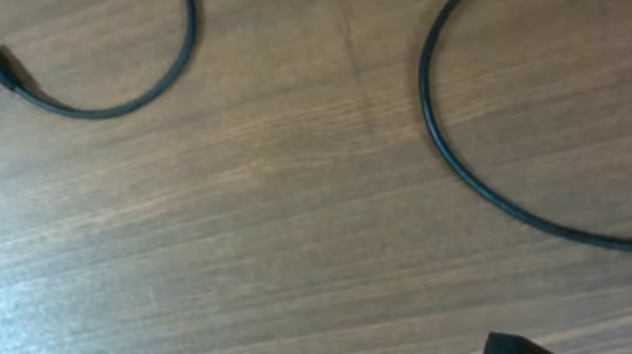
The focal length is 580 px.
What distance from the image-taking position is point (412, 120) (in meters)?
0.346

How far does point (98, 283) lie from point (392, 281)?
171 mm

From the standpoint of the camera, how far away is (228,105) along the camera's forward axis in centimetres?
35.1

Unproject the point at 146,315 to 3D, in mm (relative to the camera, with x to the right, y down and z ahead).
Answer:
(-100, 82, 332)

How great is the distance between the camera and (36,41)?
36.4cm

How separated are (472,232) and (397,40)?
119mm

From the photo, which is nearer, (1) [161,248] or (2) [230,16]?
(1) [161,248]

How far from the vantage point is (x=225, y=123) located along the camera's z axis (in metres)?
0.349

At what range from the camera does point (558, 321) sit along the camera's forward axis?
1.067 ft

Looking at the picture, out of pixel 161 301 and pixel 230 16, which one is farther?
pixel 230 16

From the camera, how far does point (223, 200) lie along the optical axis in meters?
0.341

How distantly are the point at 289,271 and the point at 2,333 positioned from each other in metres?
0.182

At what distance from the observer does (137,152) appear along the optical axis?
348 millimetres

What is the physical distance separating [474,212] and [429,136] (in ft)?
0.158

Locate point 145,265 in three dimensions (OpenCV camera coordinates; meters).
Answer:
(-0.102, 0.053, 0.336)

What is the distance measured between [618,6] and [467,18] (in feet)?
0.263

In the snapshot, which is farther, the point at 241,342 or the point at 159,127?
the point at 159,127

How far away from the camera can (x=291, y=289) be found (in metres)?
0.332

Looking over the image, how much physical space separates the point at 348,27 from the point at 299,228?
0.126 metres

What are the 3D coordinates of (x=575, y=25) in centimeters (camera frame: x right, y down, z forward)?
(14.4, -8.6, 35.1)

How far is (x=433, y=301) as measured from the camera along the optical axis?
1.078 ft
